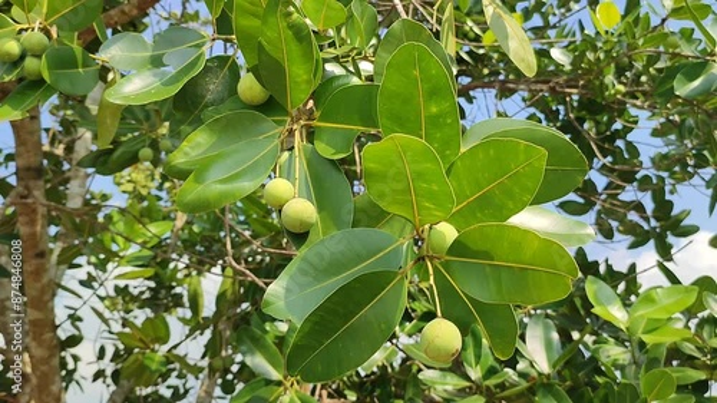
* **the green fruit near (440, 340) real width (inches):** 1.3
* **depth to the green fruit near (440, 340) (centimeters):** 89.8
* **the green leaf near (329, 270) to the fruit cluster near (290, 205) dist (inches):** 3.4
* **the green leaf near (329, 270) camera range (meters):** 0.896
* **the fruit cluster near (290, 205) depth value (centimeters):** 96.0
